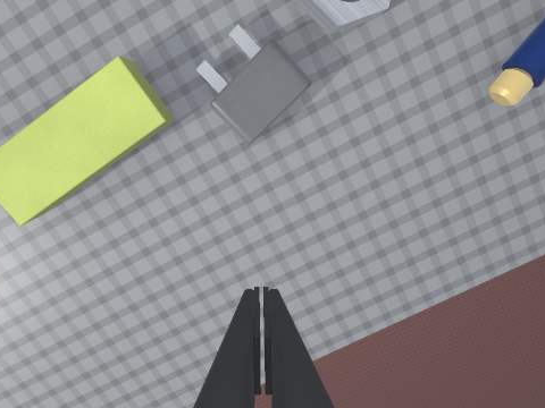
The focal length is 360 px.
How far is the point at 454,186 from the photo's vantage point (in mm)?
200

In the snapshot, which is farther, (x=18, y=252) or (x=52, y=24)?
(x=18, y=252)

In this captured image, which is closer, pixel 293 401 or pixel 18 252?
pixel 293 401

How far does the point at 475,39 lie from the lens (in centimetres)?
18.1

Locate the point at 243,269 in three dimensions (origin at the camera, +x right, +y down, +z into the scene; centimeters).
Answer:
(-1.7, 3.8, 20.6)

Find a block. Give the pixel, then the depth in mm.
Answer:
(74, 141), 162 mm

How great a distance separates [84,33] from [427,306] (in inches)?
9.37

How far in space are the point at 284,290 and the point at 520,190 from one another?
142 mm

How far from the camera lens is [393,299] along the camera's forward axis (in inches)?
8.52

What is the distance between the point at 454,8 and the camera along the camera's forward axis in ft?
0.580

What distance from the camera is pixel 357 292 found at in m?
0.214

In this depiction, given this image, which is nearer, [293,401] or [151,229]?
[293,401]

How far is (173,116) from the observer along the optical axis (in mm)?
182

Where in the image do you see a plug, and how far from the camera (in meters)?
(256, 87), 0.167 meters

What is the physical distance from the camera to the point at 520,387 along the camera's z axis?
1377mm

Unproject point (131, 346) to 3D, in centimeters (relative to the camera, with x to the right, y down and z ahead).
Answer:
(-8.6, 8.7, 21.5)

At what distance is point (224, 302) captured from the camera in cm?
21.1

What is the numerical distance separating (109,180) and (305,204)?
0.350 ft

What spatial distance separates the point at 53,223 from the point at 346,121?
168 millimetres
